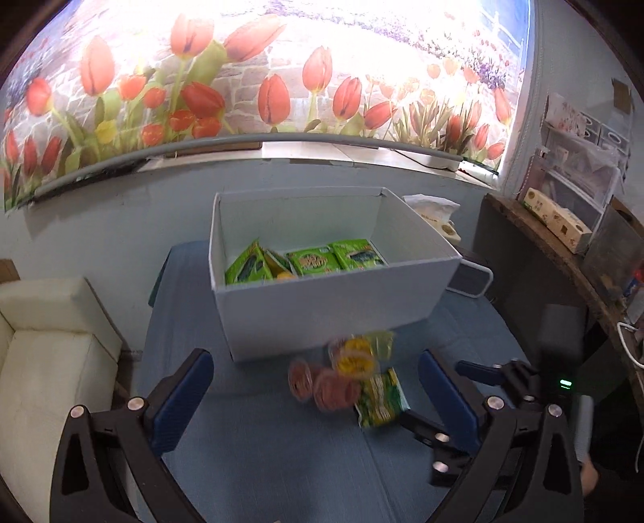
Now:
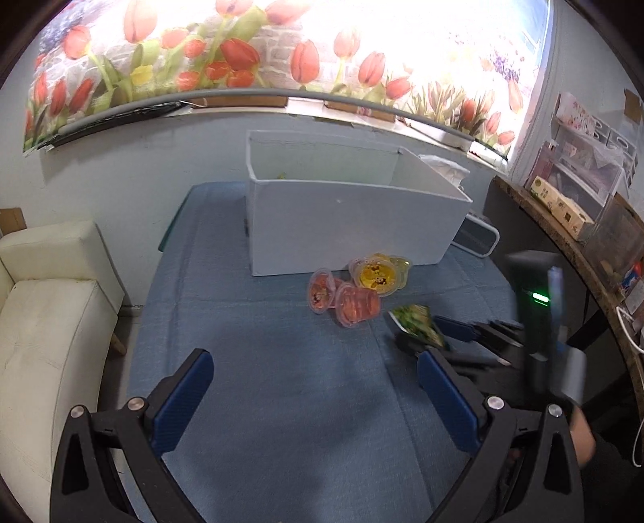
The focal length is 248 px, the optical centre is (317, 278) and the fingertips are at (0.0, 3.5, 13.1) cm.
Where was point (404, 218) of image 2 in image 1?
[385, 292]
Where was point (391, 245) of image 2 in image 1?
[373, 317]
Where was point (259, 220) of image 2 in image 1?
[227, 321]
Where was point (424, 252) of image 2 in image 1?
[410, 314]
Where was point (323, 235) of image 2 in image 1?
[298, 324]
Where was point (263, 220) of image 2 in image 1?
[232, 320]
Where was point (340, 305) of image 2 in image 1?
[320, 394]
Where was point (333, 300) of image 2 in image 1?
[312, 391]
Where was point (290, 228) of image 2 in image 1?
[262, 324]
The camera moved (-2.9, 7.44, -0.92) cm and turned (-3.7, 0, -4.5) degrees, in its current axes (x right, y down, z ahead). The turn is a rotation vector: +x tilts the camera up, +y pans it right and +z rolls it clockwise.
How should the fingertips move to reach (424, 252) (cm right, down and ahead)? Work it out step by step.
In image 1: (410, 314)
Lens distortion: too large to triangulate
Estimated depth ≈ 33.2 cm
Right of the camera ≈ 15.3 cm
Down from the camera ≈ -3.7 cm
Offset = (right, down, depth) - fingertips = (15.3, -3.7, 33.2) - (0.0, 3.5, 13.1) = (15.3, -7.2, 20.1) cm
Is that point where the fingertips would close? no
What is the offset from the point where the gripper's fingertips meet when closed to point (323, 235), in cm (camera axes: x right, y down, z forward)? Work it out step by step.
In image 1: (298, 324)
Lens distortion: small
With the camera's turn undone = (298, 324) rotated by (3.7, 0, 4.5) degrees = (295, 306)
Disparity in y = 306 - 235 = 71 px
Pixels from centre = 306 - 278 = 28 px
Depth = (focal length * move down - pixels from centre * move ahead) / disparity = (248 * 7.44 - 28 * (-0.92)) / 71 = (1845.12 - (-25.76)) / 71 = 1870.88 / 71 = 26.4 cm
Right of the camera = (x - centre x) * depth / focal length = (323 - 317) * 26.4 / 248 = 0.6 cm
Down from the camera = (y - centre y) * depth / focal length = (235 - 278) * 26.4 / 248 = -4.6 cm
Offset = (right, down, depth) - fingertips = (0.6, -4.6, 26.4) - (0.0, 3.5, 13.1) = (0.6, -8.1, 13.3) cm
Is that point where the fingertips would close? no
